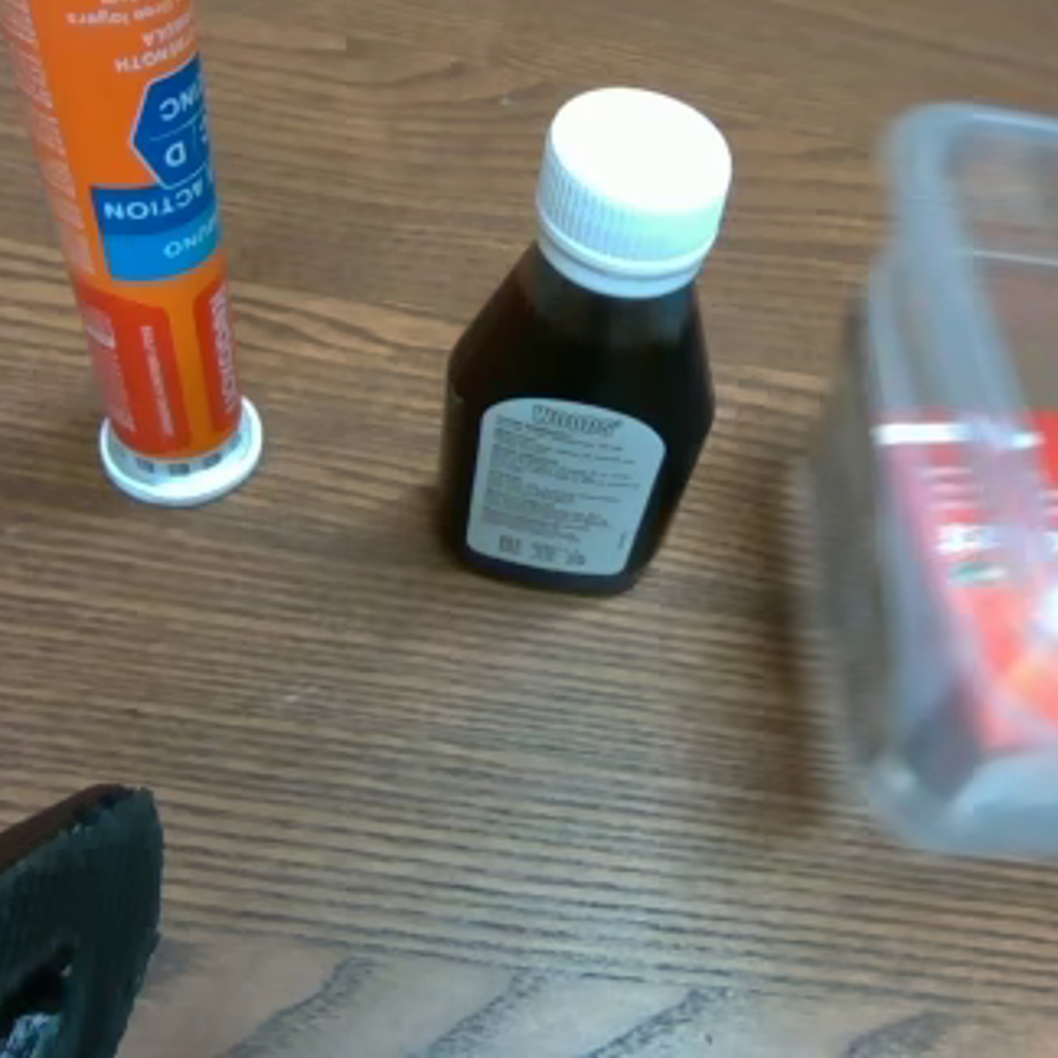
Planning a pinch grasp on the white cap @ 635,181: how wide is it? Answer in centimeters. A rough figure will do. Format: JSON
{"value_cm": 3}
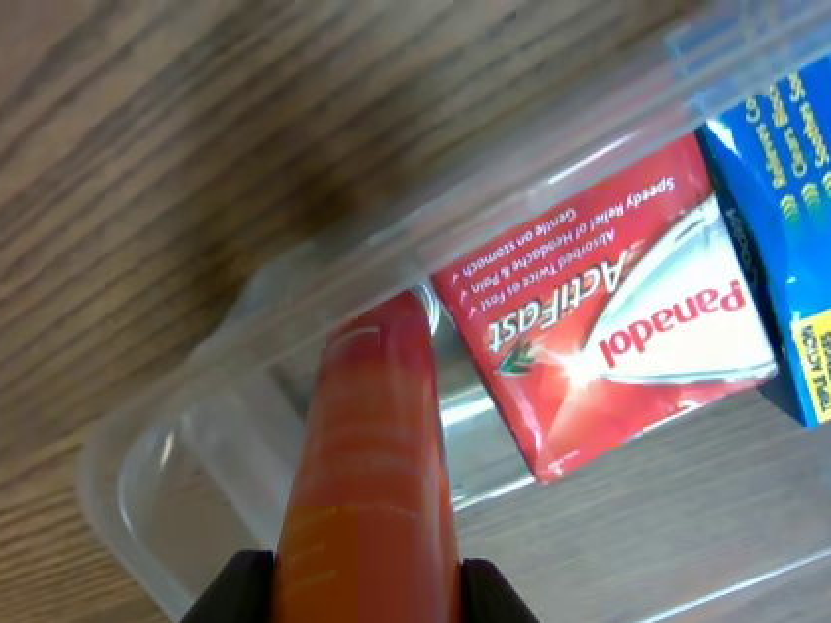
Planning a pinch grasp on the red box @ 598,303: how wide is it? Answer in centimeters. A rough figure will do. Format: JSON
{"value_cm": 7}
